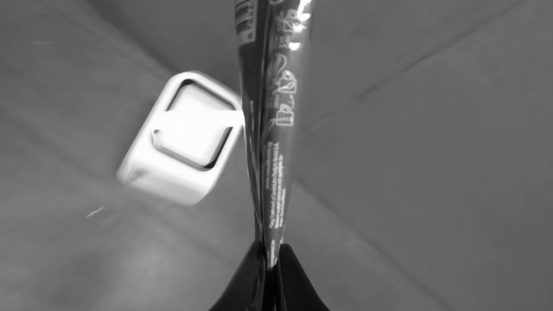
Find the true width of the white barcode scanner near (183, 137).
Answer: 3.6 inches
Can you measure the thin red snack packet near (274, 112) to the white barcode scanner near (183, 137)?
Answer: 9.0 inches
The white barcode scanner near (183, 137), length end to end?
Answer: 5.8 inches
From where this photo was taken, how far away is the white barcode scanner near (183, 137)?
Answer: 11.3 inches
